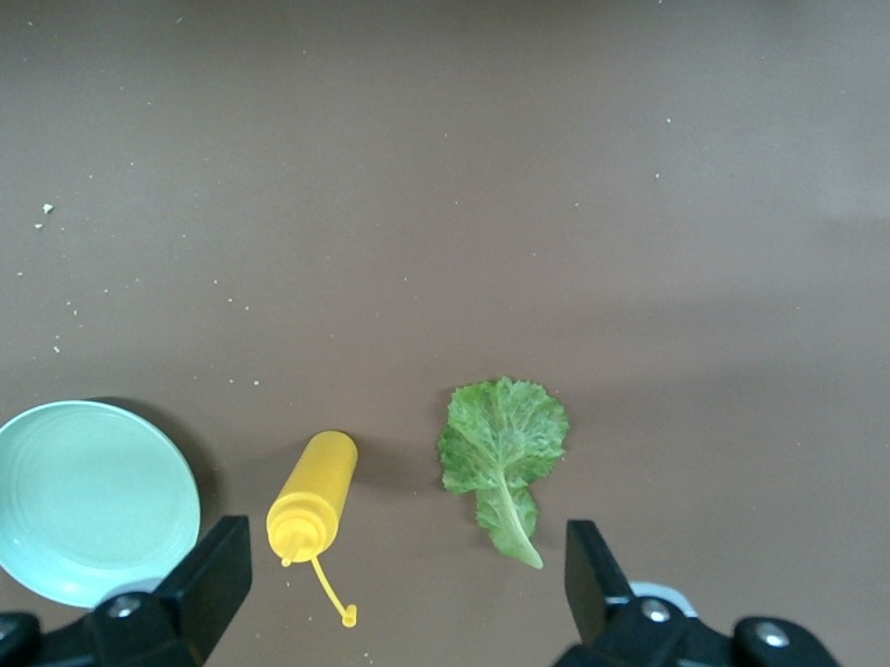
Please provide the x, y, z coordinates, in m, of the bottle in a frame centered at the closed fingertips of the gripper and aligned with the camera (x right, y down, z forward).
(-0.082, 0.054, 0.190)
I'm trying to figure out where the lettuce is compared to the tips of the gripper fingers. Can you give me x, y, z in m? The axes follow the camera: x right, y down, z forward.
(0.061, 0.025, 0.316)
